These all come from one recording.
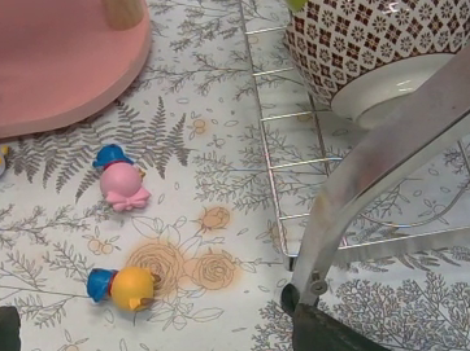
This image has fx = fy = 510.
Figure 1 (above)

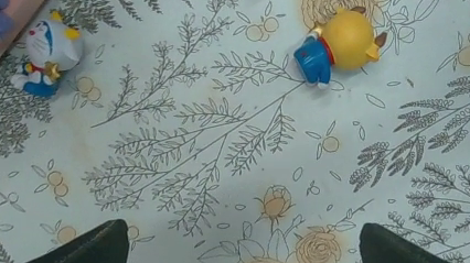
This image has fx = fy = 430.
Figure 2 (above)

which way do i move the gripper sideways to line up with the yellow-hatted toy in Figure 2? Right
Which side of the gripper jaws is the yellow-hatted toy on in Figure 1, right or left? Left
